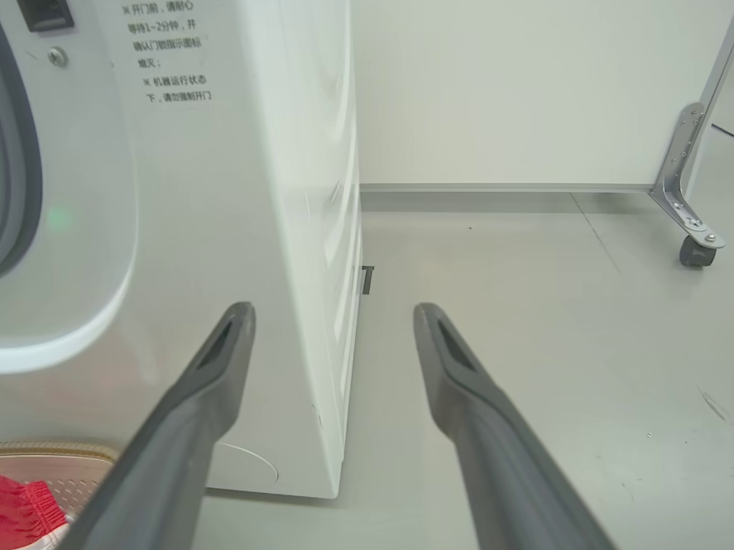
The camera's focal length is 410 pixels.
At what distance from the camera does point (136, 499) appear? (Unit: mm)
55
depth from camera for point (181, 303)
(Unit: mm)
244
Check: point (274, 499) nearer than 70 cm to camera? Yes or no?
yes
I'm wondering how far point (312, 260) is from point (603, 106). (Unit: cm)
68.9
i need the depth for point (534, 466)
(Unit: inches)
2.7
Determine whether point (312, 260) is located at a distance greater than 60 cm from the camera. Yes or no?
no
